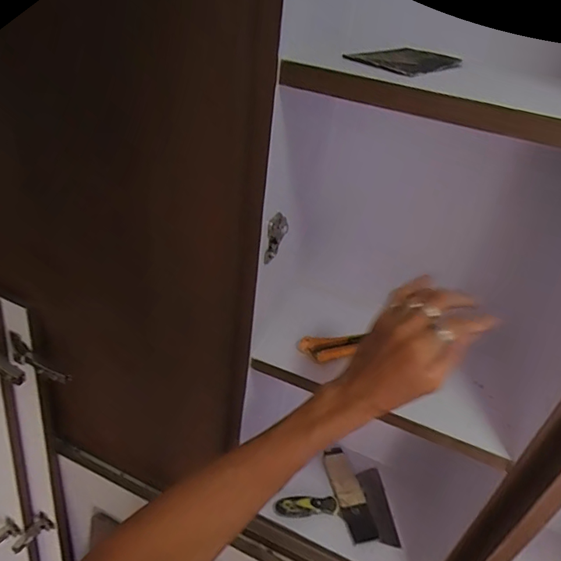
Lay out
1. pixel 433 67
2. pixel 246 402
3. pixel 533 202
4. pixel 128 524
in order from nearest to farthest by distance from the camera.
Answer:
1. pixel 128 524
2. pixel 433 67
3. pixel 533 202
4. pixel 246 402

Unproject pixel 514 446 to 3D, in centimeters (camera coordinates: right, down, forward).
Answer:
(26.7, 18.9, 50.9)

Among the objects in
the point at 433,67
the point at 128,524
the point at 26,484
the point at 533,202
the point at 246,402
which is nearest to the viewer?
the point at 128,524

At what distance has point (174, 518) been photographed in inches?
14.24

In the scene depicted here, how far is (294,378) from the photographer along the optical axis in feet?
1.94

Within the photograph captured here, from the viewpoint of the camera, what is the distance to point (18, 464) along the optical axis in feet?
2.88

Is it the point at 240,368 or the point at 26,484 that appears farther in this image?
the point at 26,484

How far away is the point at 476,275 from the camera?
0.62m

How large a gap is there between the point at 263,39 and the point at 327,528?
0.73 m

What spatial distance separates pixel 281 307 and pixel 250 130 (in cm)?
30.9

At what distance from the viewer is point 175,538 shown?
0.35 metres

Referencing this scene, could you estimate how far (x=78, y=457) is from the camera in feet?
2.90

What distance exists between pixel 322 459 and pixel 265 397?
0.29m

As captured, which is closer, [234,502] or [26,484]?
[234,502]

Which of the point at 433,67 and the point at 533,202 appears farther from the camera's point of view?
the point at 533,202

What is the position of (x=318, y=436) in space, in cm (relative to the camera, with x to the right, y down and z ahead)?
(3.4, 14.1, 40.1)

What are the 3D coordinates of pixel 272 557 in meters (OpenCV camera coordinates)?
(-0.013, 0.470, 0.755)

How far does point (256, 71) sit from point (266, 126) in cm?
4.6

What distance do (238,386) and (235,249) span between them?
223 millimetres

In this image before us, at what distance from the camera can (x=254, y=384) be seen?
0.62 metres

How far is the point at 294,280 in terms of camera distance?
0.65 metres

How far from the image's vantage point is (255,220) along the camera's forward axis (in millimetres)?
455

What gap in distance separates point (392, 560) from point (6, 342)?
0.73 meters
